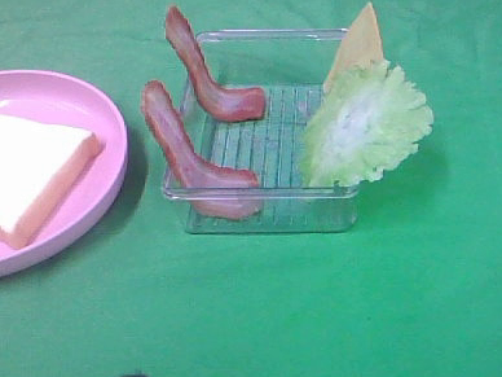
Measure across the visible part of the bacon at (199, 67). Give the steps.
True span ≈ 9.5 cm
Opposite edges: (165, 34), (253, 118)
Span in pixels = √((253 − 165)² + (118 − 34)²) = 122 px
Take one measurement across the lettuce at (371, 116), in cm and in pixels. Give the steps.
True span ≈ 10.1 cm
Opposite edges: (301, 173), (413, 84)
Span in pixels = √((413 − 301)² + (173 − 84)²) = 143 px
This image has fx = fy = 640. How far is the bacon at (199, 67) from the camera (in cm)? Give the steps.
Depth = focal length × true span ÷ span in pixels = 640 × 9.5 ÷ 122 = 49.8 cm
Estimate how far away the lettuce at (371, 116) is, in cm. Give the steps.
Depth = focal length × true span ÷ span in pixels = 640 × 10.1 ÷ 143 = 45.2 cm
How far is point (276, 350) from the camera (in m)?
0.397
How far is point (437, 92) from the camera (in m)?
0.559
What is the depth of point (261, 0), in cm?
66.2
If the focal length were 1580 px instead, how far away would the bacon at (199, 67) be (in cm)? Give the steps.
Depth = focal length × true span ÷ span in pixels = 1580 × 9.5 ÷ 122 = 123.0 cm
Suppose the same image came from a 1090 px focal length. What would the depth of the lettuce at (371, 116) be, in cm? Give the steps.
Depth = focal length × true span ÷ span in pixels = 1090 × 10.1 ÷ 143 = 77.0 cm
